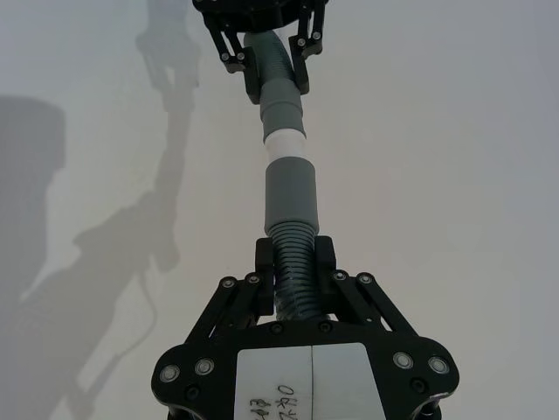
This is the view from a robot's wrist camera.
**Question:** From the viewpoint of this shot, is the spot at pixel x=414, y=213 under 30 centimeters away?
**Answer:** nope

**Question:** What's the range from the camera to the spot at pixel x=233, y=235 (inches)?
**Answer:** ~14.6 inches

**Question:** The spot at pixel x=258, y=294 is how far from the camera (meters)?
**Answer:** ~0.149 meters

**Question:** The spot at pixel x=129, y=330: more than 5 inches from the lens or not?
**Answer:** yep

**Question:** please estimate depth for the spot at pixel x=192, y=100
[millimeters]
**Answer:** ~353 millimeters

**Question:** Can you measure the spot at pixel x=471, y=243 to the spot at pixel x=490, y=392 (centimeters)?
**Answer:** ~19.2 centimeters

